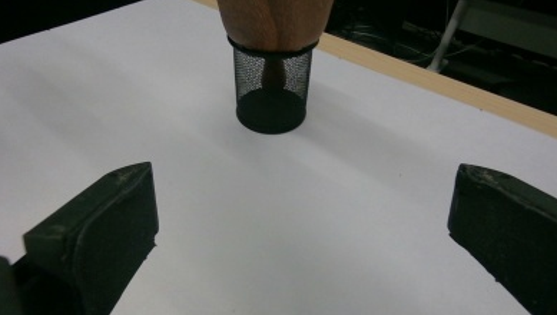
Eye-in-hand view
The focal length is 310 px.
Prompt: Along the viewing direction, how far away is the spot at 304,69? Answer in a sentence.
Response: In camera coordinates, the spot at 304,69 has a depth of 0.31 m.

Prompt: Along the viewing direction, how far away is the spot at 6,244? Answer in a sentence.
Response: In camera coordinates, the spot at 6,244 has a depth of 0.24 m.

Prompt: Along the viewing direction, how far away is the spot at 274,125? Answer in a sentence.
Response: In camera coordinates, the spot at 274,125 has a depth of 0.34 m.

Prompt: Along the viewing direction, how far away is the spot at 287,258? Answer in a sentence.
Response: In camera coordinates, the spot at 287,258 has a depth of 0.25 m.

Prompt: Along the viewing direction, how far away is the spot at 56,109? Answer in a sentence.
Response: In camera coordinates, the spot at 56,109 has a depth of 0.36 m.

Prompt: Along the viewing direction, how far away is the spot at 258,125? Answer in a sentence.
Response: In camera coordinates, the spot at 258,125 has a depth of 0.34 m.

